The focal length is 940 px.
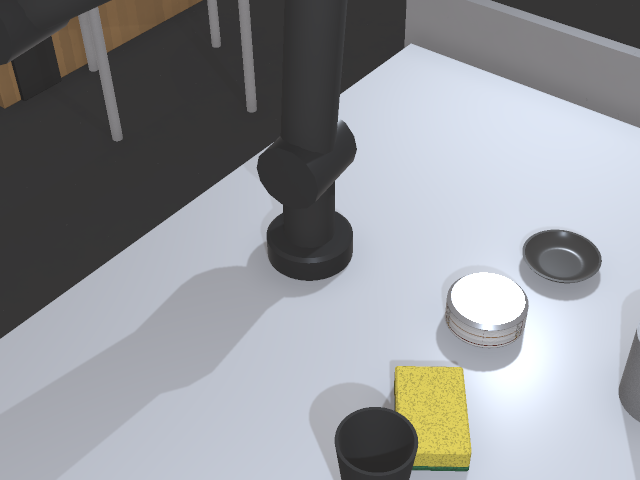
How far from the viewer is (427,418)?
872 millimetres

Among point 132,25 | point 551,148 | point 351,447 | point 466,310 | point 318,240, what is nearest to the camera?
point 351,447

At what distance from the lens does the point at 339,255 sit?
1.039 metres

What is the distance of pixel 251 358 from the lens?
0.969m

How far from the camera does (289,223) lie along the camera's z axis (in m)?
1.031

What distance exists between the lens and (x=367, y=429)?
2.645ft

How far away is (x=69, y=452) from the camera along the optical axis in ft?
2.904

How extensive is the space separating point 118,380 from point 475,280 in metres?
0.387

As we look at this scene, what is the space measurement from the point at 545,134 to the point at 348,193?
11.53 inches

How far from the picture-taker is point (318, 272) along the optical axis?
3.412 feet

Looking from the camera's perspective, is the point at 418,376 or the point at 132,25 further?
the point at 132,25

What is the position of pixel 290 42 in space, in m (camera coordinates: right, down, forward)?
(-0.028, -0.185, 0.875)

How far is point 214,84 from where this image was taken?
2.733 m

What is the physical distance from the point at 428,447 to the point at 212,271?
34.6 centimetres

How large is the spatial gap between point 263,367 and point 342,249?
168mm

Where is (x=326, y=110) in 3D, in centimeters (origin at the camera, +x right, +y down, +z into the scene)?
(0.6, -12.8, 92.2)

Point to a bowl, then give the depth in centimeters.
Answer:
(561, 256), 107.0 centimeters

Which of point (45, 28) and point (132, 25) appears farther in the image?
point (132, 25)
